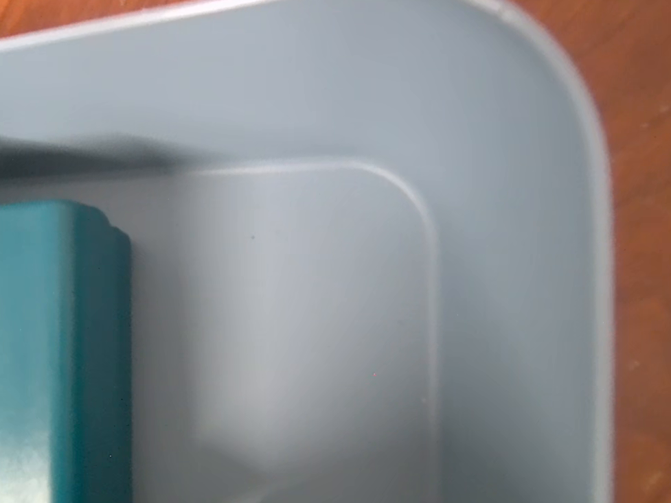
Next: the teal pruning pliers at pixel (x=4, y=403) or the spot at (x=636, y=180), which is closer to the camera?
The teal pruning pliers at pixel (x=4, y=403)
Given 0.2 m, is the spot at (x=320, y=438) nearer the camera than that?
Yep
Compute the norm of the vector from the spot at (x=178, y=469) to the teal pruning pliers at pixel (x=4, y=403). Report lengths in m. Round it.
0.04 m
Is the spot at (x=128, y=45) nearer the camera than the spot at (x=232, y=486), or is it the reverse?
The spot at (x=128, y=45)
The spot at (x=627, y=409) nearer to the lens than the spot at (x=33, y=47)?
Nope
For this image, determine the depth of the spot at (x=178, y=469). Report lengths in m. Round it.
0.09 m
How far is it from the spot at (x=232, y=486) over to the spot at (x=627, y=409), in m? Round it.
0.08 m
